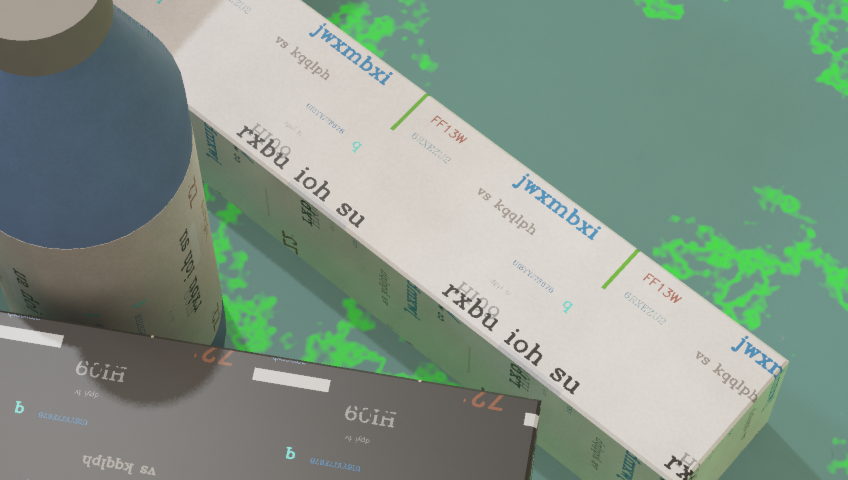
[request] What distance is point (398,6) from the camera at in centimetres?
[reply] 61.9
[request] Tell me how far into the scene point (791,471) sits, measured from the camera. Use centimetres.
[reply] 55.4
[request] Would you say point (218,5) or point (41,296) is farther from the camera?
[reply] point (218,5)
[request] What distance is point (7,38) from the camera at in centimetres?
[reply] 42.0
